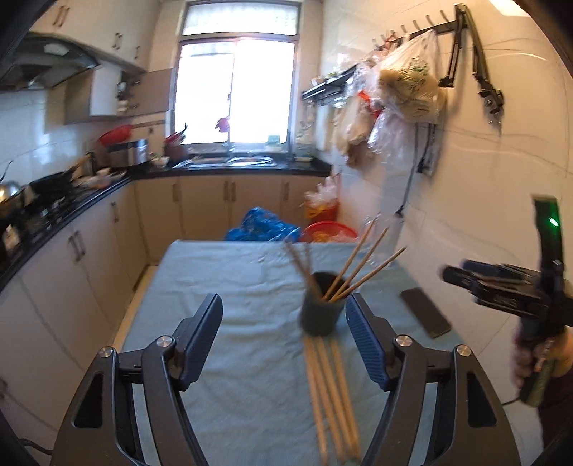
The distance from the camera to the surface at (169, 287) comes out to 45 cm.
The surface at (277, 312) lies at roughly 43 cm from the camera.
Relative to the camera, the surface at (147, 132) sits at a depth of 155 cm.
